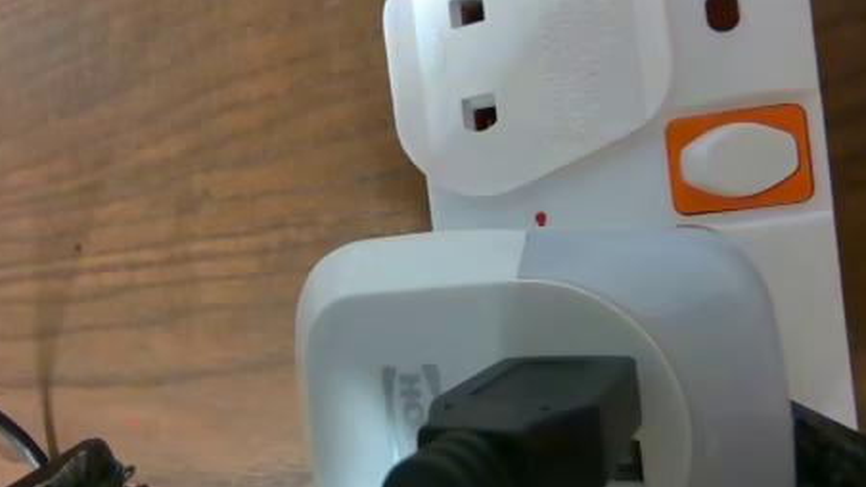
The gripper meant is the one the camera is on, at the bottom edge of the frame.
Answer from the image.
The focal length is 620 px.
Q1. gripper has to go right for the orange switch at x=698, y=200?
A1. yes

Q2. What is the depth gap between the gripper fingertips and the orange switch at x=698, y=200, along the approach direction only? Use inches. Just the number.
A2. 0.8

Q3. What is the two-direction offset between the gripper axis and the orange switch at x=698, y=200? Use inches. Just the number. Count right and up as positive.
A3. [1.8, 1.5]

